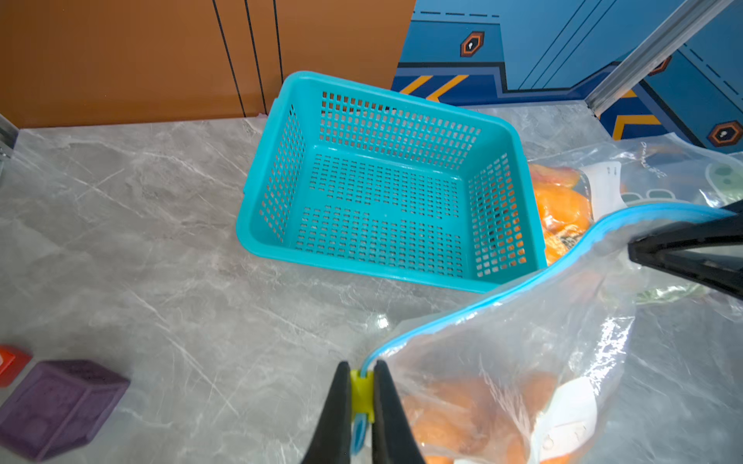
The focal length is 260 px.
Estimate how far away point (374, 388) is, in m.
0.08
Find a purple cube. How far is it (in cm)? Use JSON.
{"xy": [55, 405], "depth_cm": 22.3}
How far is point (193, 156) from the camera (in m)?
0.40
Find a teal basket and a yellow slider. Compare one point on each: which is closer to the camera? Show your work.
Teal basket: pixel (382, 193), depth: about 43.0 cm
Yellow slider: pixel (362, 395), depth: about 8.4 cm
Compare the depths: 8.4 < 43.0
Closer to the camera: yellow slider
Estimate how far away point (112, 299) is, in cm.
30.7
